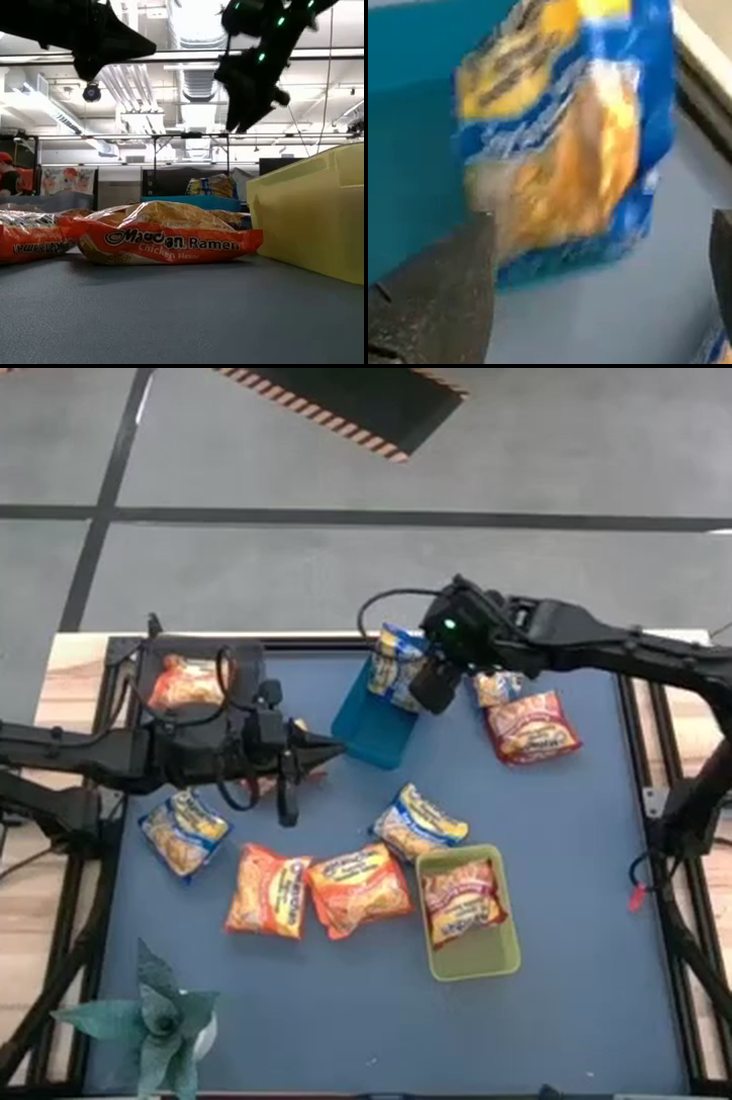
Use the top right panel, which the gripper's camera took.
quick q: the blue-and-yellow noodle packet located at (567, 106) under 12 centimeters from the cam? Return JSON.

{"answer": false}

quick q: pixel (690, 233) under 59 centimeters from the cam? Return JSON.

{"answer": true}

quick q: pixel (696, 337) under 60 centimeters from the cam? Return JSON.

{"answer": true}

quick q: pixel (501, 317) under 60 centimeters from the cam? Return JSON.

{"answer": true}

quick q: pixel (427, 91) under 10 centimeters from the cam? Return JSON.

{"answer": false}

quick q: pixel (441, 313) under 3 centimeters from the cam? Return JSON.

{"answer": false}

What's the camera depth reading for pixel (452, 191) in centimetres? Return JSON.

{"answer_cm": 29.3}

